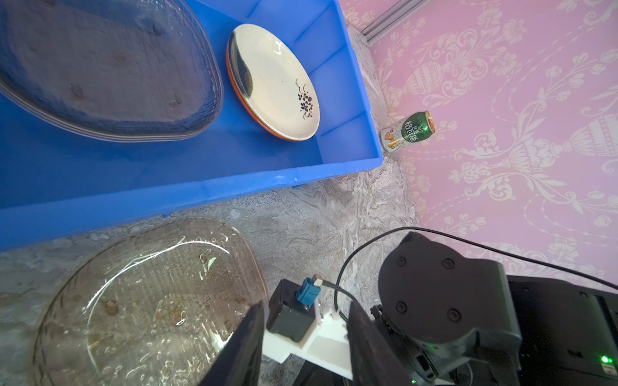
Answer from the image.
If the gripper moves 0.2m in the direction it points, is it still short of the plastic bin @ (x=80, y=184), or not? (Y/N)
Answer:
N
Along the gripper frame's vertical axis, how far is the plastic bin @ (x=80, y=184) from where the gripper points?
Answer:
2.3cm up
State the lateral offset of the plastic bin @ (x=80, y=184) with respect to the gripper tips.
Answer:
15.7cm left
